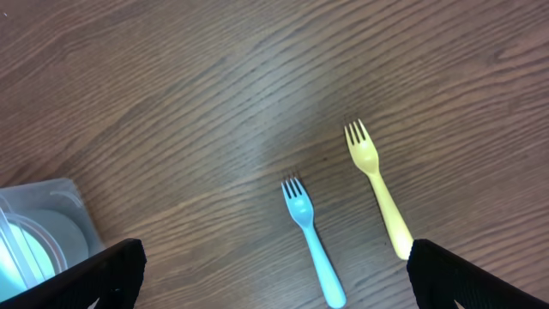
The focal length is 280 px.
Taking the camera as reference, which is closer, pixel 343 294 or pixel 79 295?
pixel 79 295

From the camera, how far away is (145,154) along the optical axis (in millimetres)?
308

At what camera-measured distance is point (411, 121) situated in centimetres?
28.3

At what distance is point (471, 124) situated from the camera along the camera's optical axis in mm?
279

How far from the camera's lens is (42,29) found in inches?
11.74

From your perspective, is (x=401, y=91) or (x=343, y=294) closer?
(x=401, y=91)

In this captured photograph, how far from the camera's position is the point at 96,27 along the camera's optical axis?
11.57 inches

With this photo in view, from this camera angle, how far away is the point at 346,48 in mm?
278

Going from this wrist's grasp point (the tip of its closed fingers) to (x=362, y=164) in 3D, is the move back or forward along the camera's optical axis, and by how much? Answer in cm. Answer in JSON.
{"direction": "forward", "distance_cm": 19.1}

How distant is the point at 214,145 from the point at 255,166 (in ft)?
0.161

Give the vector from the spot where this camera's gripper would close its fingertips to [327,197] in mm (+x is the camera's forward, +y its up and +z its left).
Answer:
(205, -13, -60)

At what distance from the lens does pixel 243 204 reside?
1.009 feet

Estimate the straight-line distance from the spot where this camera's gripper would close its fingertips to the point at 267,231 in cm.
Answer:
22.1

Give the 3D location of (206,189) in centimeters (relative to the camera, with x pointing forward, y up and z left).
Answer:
(30.8, -4.0, 7.3)

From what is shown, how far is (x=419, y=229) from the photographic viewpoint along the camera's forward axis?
0.296 m

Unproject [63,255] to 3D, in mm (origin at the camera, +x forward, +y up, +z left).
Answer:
(276, -102, 209)

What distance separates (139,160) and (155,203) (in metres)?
0.053

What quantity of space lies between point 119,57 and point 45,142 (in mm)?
133

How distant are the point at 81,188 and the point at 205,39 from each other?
0.222 meters

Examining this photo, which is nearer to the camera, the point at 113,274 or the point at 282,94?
the point at 113,274

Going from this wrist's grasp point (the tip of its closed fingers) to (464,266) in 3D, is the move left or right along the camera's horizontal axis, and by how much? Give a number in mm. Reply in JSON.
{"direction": "right", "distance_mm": 50}

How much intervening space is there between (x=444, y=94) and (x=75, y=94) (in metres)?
0.391

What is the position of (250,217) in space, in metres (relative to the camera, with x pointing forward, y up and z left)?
(0.309, -0.071, 0.023)

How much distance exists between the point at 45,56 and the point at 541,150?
1.735 ft

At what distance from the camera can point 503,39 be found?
0.874 feet
